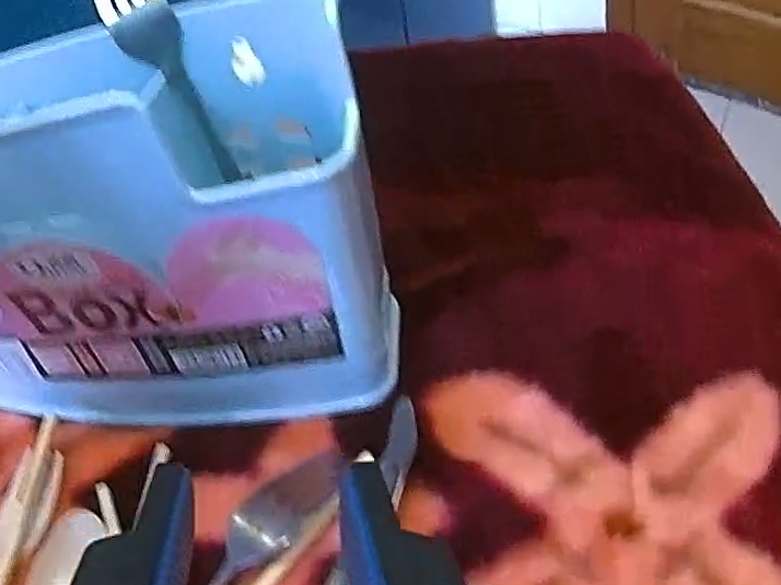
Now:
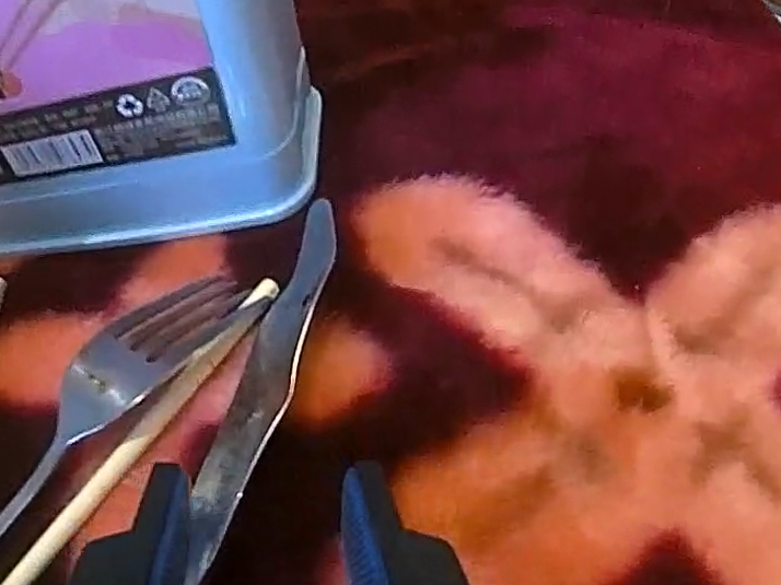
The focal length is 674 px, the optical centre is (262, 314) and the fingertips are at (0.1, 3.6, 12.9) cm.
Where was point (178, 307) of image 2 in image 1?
[306, 475]
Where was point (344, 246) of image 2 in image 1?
[420, 432]
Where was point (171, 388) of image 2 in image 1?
[303, 533]
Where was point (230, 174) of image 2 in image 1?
[338, 377]
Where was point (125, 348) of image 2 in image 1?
[272, 504]
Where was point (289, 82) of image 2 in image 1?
[381, 309]
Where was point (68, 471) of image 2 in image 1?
out of view
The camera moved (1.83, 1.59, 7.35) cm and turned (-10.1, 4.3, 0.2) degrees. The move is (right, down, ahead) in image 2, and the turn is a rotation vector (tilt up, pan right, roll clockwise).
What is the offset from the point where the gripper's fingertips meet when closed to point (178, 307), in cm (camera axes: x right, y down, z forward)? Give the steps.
Match in image 1: (306, 475)
Lens distortion: small
Corrected for the turn = (306, 475) rotated by (10.1, -4.3, -0.2) degrees = (255, 353)
Shift in x = 255 - 178 = 77 px
Pixels from centre = 255 - 262 = -7 px
Depth = (focal length * move right - pixels from centre * move ahead) / shift = (674 * 1.83 - (-7) * 7.35) / 77 = (1233.42 - (-51.45)) / 77 = 1284.87 / 77 = 16.7 cm
Right of the camera = (x - centre x) * depth / focal length = (178 - 262) * 16.7 / 674 = -2.1 cm
Down from the camera = (y - centre y) * depth / focal length = (307 - 314) * 16.7 / 674 = -0.2 cm
From the fingertips = (right, down, depth) - fingertips = (-2.1, -0.2, 16.7) - (0.1, 3.6, 12.9) = (-2.2, -3.8, 3.8) cm
Would closing now pinch that exact spot? no
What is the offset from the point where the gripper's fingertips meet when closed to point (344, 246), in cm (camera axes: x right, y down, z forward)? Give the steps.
Match in image 1: (420, 432)
Lens distortion: small
Corrected for the turn = (420, 432) rotated by (10.1, -4.3, -0.2) degrees = (366, 311)
Shift in y = 311 - 246 = 65 px
Pixels from centre = 311 - 314 = -3 px
Depth = (focal length * move down - pixels from centre * move ahead) / shift = (674 * 1.59 - (-3) * 7.35) / 65 = (1071.66 - (-22.05)) / 65 = 1093.71 / 65 = 16.8 cm
Right of the camera = (x - centre x) * depth / focal length = (344 - 262) * 16.8 / 674 = 2.0 cm
Down from the camera = (y - centre y) * depth / focal length = (246 - 314) * 16.8 / 674 = -1.7 cm
From the fingertips = (right, down, depth) - fingertips = (2.0, -1.7, 16.8) - (0.1, 3.6, 12.9) = (1.9, -5.3, 3.9) cm
Would closing now pinch that exact spot? no
